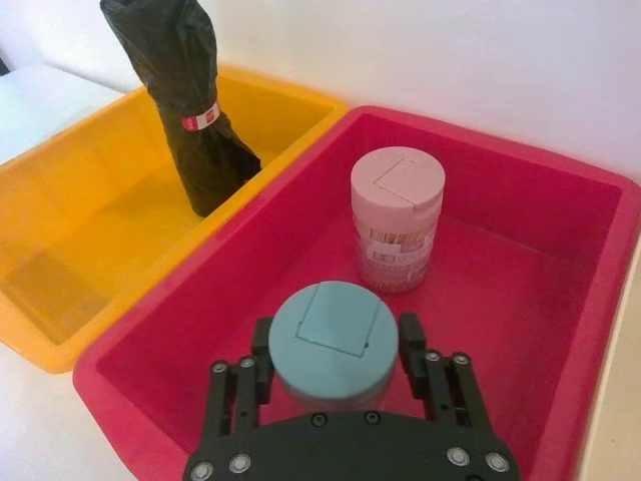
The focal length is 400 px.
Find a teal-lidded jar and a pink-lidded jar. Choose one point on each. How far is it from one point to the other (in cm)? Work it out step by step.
Teal-lidded jar: at (329, 340), depth ≈ 15.0 cm
Pink-lidded jar: at (397, 214), depth ≈ 19.8 cm
Gap across the image ≈ 6.2 cm
Depth gap = 19.8 - 15.0 = 4.8 cm
Distance = sqrt(gap across the image^2 + depth gap^2) = sqrt(6.2^2 + 4.8^2) = 7.8 cm
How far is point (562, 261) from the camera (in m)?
0.254
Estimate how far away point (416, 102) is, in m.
0.275
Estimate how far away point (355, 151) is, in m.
0.284
